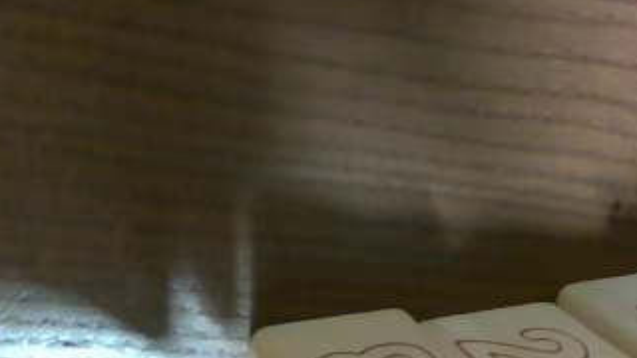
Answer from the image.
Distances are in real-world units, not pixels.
The spot at 148,50 from the spot at 588,86, distance?
Best guess: 2.9 inches.

What's the depth of the spot at 598,335 in this frame?
4.7 inches, roughly.

Distance from the spot at 594,215 to the spot at 598,335?
That's roughly 0.9 inches.

checking depth order, the spot at 530,98 or the spot at 148,50 nearer the camera?
That's the spot at 148,50.

Distance from camera: which is greater, the spot at 261,176 or the spot at 594,215?
The spot at 594,215 is further away.

The spot at 588,86: less than 2 inches from camera? (yes/no)
no

From where this photo was taken, how far away is the spot at 299,249?
Its depth is about 4.3 inches.

I want to know how far the spot at 299,249 is from the spot at 530,98.
Around 1.8 inches.

